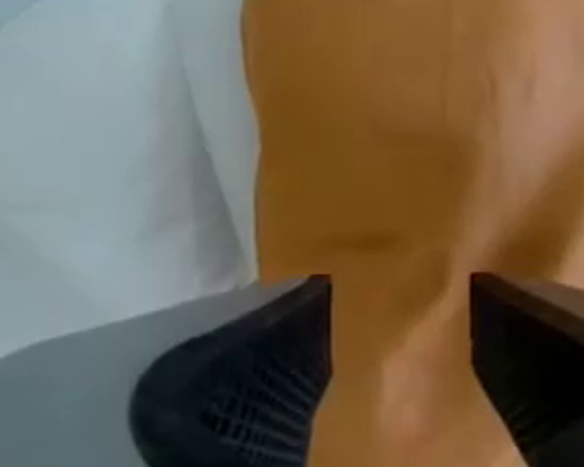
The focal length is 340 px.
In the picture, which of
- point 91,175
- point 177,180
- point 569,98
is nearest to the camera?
point 569,98

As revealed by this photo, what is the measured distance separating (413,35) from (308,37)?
7.5 cm

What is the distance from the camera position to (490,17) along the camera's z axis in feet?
0.592

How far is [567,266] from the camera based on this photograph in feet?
0.632

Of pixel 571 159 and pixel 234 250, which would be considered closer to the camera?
pixel 571 159

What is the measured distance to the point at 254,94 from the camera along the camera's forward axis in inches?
9.50

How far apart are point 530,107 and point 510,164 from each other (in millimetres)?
46

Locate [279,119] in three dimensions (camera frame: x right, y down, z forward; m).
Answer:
(-0.011, -0.078, 0.233)

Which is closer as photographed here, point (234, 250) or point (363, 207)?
point (363, 207)

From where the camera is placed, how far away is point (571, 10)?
17.0 cm

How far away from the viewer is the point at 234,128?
30.1cm

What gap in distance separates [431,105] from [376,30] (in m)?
0.066

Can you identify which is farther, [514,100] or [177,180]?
[177,180]

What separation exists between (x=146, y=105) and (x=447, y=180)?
0.821 feet

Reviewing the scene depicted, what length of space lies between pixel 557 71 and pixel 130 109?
0.346 m

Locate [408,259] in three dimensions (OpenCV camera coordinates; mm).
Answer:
(73, 19, 216)

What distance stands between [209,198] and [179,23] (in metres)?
0.163

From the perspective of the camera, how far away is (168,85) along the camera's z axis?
287 mm

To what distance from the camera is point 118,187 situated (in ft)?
0.921

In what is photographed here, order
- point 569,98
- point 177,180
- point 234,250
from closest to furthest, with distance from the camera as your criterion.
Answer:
point 569,98 < point 177,180 < point 234,250

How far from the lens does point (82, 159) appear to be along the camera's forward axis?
0.261 m

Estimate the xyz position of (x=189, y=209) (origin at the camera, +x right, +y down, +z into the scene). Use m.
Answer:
(-0.095, -0.019, 0.331)

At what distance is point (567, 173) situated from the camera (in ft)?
0.625
